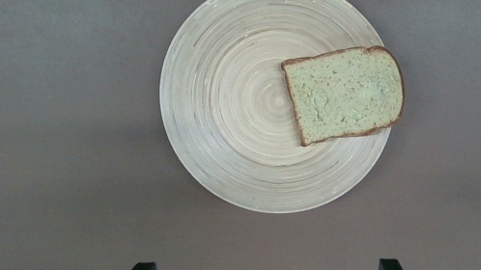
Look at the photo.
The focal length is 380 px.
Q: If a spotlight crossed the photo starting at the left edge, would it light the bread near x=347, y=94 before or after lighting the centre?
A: after
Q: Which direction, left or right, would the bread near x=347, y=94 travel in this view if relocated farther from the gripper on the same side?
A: right
